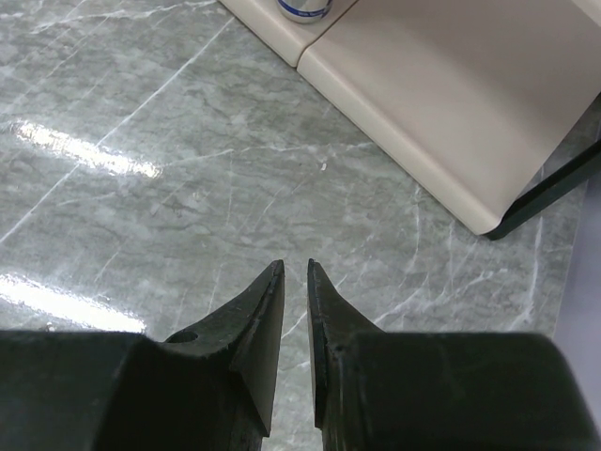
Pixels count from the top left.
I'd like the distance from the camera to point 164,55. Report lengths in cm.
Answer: About 33.1 cm
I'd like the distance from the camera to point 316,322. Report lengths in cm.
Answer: About 8.6 cm
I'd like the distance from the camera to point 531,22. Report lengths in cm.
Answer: About 35.5 cm
